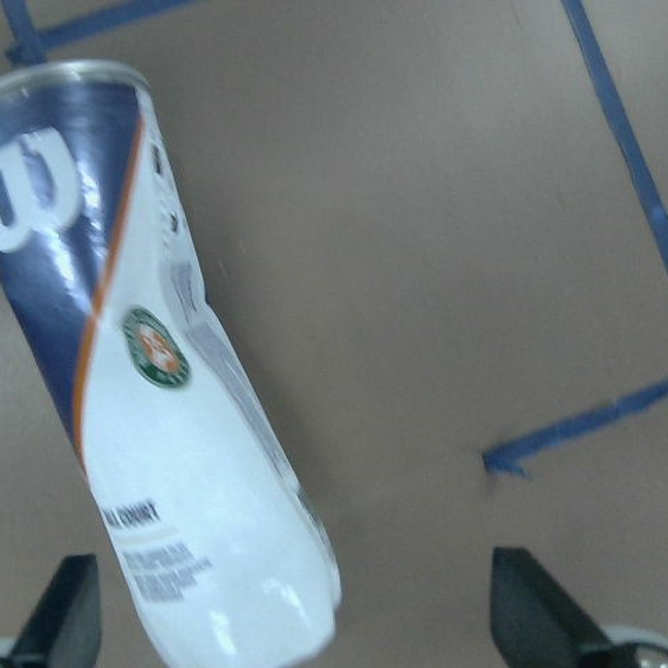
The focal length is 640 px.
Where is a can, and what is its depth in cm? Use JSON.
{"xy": [54, 149], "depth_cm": 19.2}
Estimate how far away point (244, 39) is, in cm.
28.3
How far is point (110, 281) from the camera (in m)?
0.197
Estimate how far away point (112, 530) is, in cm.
20.4
